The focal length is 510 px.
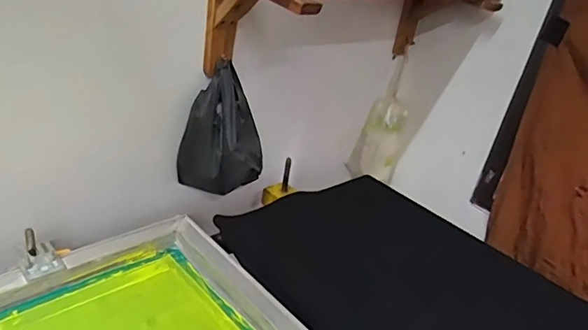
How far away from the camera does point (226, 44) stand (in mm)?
876

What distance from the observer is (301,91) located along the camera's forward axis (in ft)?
4.049

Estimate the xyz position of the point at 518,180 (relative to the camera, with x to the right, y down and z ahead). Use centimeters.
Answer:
(50.2, 3.4, 113.1)

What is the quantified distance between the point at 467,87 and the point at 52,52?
88.7 centimetres

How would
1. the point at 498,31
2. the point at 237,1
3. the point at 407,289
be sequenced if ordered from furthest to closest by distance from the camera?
the point at 498,31
the point at 407,289
the point at 237,1

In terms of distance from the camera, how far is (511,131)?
110.6 centimetres

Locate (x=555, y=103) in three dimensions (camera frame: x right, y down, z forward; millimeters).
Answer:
(508, -119, 981)

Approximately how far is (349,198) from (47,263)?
21.67 inches

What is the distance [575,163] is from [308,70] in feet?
2.014

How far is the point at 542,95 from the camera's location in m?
1.014

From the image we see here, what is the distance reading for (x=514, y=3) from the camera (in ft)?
3.550

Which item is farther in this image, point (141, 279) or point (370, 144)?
point (370, 144)

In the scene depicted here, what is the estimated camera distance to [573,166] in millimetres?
1010

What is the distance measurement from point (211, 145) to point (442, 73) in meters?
0.638

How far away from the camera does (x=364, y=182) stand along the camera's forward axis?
1105mm

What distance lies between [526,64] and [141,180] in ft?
2.778

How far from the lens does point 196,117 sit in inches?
34.24

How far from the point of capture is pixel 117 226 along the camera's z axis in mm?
1040

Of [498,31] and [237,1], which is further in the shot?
[498,31]

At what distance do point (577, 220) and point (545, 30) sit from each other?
1.287ft

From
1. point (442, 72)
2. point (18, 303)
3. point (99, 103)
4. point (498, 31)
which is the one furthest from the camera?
point (442, 72)

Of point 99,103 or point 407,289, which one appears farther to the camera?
point 99,103

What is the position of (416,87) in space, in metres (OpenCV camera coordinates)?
(0.308, -0.194, 1.268)
